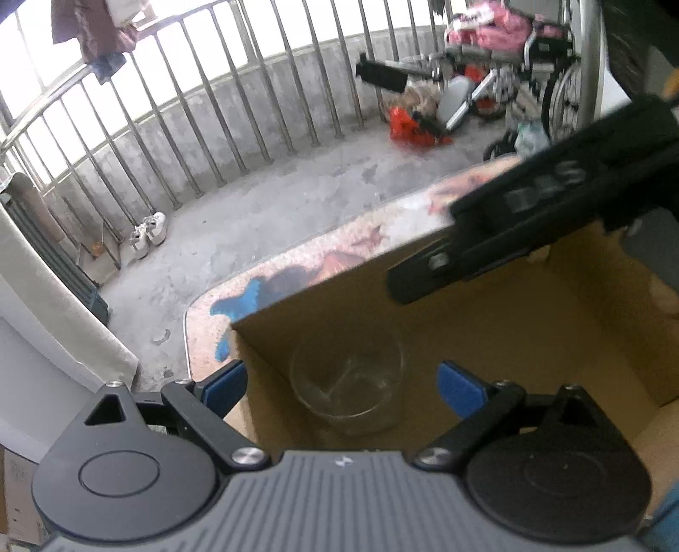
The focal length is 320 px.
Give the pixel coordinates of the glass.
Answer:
(347, 384)

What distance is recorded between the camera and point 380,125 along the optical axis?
1.686 meters

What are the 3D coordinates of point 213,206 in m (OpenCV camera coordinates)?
(-0.672, -0.426, 1.494)

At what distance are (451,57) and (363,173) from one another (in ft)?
2.383

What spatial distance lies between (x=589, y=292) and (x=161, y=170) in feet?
6.138

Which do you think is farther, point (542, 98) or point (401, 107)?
point (401, 107)

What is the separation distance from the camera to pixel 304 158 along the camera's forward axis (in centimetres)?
160.4

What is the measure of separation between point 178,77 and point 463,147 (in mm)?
1485

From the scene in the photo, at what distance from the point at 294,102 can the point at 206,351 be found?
1591mm

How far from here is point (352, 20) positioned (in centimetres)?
123.0

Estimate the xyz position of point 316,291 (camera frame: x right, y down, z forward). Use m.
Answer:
(-0.018, 0.002, 0.213)

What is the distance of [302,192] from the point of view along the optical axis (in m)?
1.386

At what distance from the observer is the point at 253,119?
4.845ft

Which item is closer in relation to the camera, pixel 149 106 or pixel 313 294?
pixel 313 294

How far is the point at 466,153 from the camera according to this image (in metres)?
1.359

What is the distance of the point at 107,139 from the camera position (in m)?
1.189

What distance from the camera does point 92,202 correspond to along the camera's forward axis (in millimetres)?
1342

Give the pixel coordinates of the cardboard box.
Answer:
[530,322]

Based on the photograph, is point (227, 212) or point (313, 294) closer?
point (313, 294)
